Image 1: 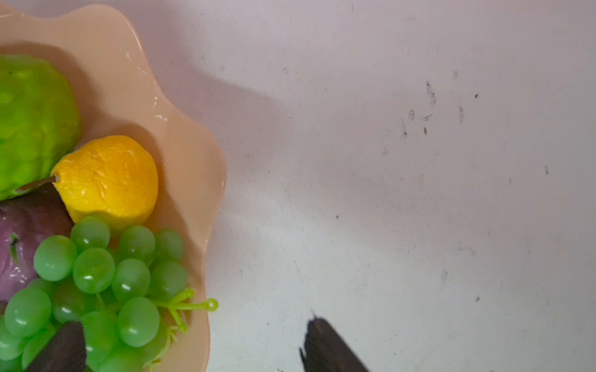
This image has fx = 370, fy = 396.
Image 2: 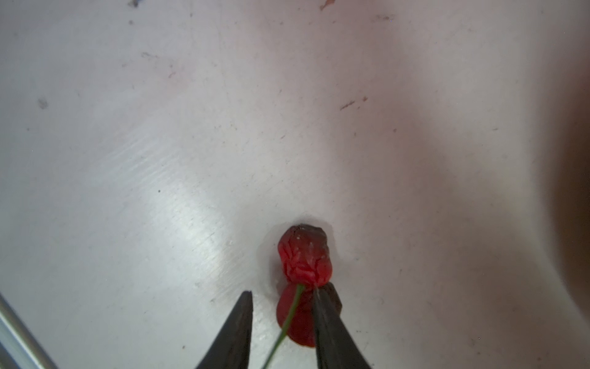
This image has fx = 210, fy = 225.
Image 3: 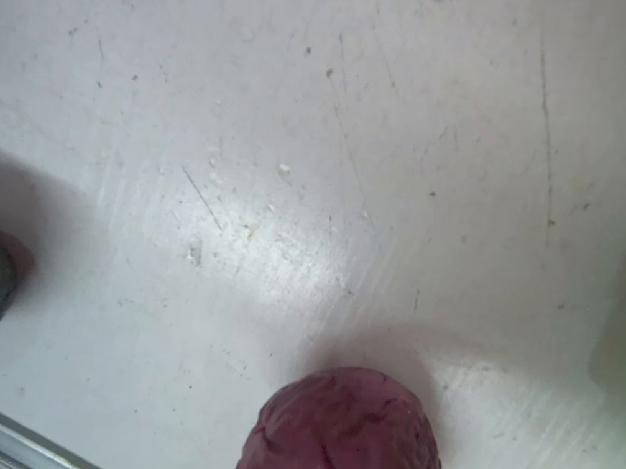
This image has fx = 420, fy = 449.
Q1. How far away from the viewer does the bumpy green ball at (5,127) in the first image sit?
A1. 14.3 cm

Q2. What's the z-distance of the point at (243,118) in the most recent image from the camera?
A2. 12.8 cm

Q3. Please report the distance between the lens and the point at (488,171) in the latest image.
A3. 11.0 cm

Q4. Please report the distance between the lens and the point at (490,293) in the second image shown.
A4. 13.4 cm

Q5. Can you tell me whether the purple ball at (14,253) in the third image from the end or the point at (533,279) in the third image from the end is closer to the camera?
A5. The purple ball at (14,253) in the third image from the end

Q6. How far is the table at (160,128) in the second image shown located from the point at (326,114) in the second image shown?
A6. 9.5 cm

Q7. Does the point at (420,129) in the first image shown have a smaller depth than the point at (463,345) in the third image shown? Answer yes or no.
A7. No

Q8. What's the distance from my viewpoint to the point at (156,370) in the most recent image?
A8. 15.9 cm

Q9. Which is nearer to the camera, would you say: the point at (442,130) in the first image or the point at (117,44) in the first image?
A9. The point at (117,44) in the first image

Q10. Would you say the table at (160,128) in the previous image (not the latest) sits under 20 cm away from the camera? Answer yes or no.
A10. Yes

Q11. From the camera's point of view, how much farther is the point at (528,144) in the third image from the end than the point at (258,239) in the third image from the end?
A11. 8.0 cm

